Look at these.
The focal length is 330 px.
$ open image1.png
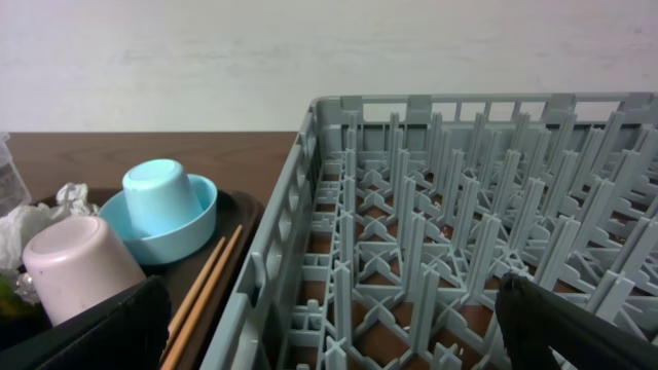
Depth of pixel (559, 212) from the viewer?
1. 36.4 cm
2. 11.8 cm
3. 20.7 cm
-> 1
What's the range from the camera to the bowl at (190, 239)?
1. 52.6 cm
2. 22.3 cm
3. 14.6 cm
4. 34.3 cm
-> 4
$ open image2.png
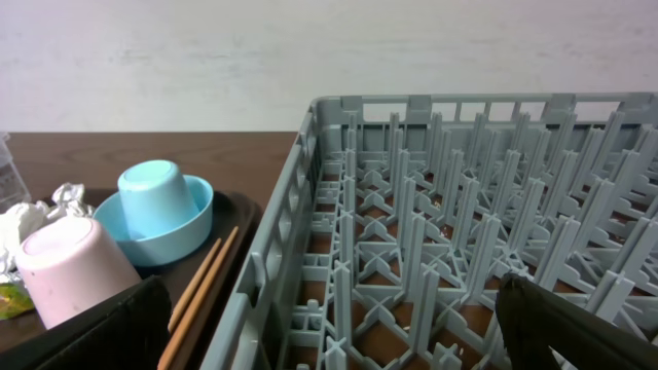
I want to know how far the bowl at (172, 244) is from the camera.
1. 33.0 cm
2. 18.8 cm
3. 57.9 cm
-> 1
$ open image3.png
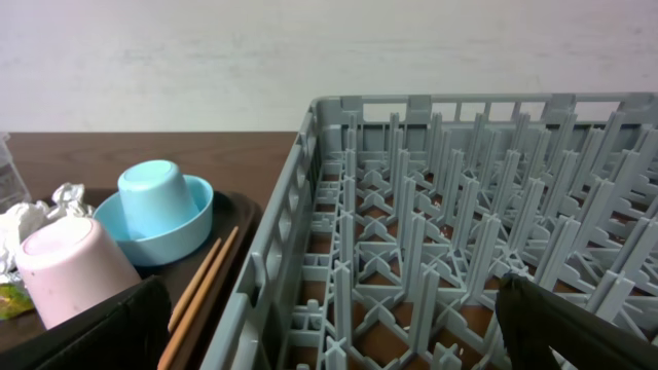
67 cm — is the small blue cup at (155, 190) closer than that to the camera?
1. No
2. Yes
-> 2
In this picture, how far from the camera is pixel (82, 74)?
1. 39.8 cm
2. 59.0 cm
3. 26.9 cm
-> 2
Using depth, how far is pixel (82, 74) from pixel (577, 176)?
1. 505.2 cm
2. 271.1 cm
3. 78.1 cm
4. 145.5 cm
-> 3
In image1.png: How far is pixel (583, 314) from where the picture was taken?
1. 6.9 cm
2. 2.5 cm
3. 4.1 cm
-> 1
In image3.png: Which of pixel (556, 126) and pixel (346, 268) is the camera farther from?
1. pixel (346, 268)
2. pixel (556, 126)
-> 2
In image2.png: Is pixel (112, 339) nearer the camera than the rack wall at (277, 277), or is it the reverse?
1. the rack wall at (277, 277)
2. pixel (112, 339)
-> 2
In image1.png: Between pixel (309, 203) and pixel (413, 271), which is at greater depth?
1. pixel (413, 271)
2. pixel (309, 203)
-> 2
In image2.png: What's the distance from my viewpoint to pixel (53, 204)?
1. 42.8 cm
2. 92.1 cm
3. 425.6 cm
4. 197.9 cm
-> 1
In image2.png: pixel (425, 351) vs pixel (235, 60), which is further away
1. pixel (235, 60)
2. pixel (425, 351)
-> 1
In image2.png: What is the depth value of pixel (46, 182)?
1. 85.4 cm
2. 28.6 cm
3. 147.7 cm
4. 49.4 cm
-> 4
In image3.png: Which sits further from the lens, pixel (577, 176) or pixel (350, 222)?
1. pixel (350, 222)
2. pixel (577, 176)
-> 2
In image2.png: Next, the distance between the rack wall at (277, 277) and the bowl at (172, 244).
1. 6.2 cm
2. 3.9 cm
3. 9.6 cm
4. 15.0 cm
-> 4
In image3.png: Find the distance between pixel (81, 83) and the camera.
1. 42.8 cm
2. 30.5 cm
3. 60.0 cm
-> 3
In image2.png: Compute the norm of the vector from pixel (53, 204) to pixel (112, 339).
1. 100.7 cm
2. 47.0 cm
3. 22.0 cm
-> 2
